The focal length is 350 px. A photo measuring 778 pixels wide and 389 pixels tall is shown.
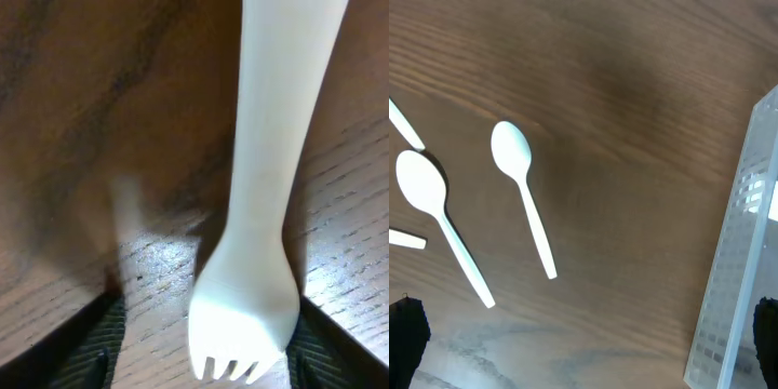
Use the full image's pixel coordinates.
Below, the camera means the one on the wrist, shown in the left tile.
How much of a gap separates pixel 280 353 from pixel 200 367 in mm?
27

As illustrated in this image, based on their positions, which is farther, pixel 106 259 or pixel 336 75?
pixel 106 259

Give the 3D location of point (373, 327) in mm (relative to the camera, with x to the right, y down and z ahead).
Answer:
(51, 38, 99)

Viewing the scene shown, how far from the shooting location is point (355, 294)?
9.3 centimetres

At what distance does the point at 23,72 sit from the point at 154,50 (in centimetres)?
2.7

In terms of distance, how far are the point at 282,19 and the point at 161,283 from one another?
2.69 inches

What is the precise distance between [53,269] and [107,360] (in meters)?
0.030

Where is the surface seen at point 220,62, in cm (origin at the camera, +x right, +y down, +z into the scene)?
(0.5, -2.5, 6.7)

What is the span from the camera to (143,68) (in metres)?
0.068

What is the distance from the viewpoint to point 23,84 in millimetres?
71

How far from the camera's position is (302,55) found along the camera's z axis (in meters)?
0.062

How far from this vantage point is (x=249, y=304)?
3.29 inches

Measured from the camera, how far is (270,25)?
0.198 feet

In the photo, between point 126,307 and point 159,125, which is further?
point 126,307

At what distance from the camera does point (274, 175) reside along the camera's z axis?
73mm

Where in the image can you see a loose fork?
(269, 195)

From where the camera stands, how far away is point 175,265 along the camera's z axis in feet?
0.297
